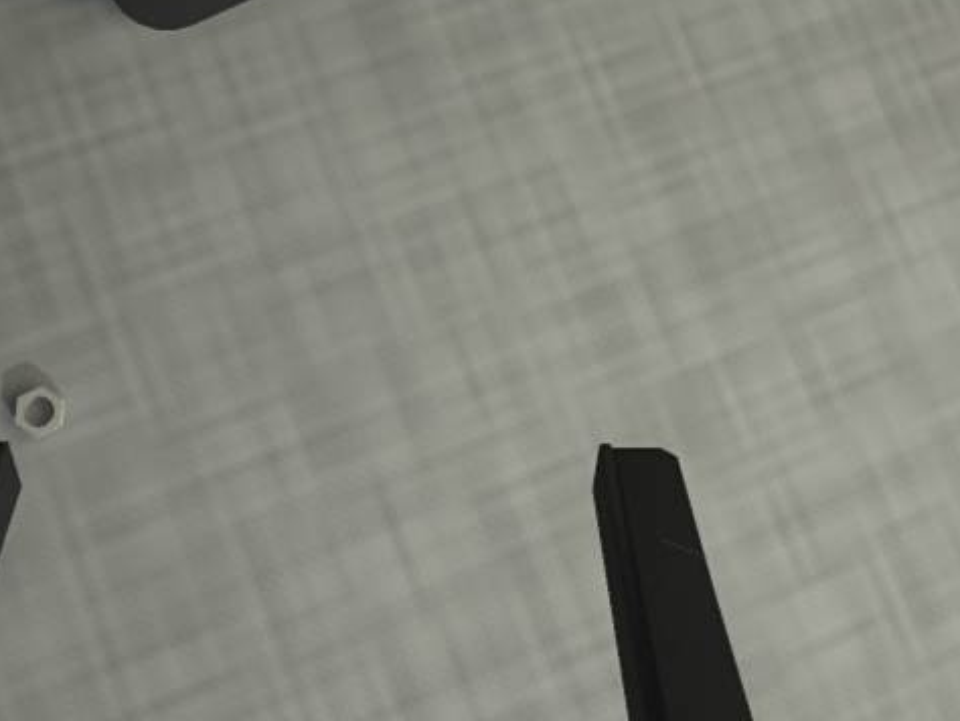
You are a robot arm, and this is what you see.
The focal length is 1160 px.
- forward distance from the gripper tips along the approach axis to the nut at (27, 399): 10 centimeters
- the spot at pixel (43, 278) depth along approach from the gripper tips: 12 centimeters
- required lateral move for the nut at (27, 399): left
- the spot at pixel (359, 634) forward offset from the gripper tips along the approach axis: 7 centimeters
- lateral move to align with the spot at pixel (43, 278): 7 centimeters left
